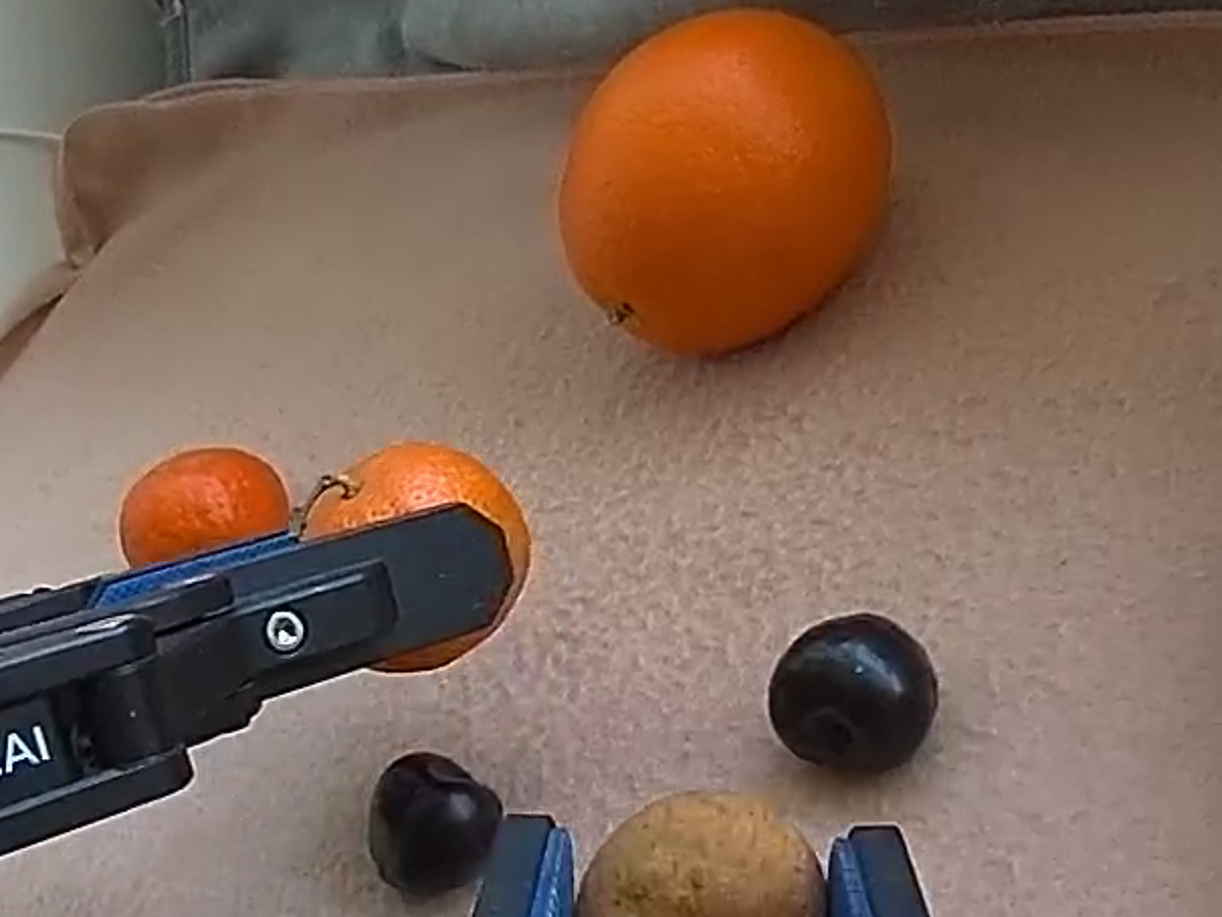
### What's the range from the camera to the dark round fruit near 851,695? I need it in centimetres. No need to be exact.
18cm

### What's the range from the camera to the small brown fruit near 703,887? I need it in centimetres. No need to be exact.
11cm

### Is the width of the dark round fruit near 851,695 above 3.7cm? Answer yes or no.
no

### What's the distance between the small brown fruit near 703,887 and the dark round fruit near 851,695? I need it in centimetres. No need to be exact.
7cm

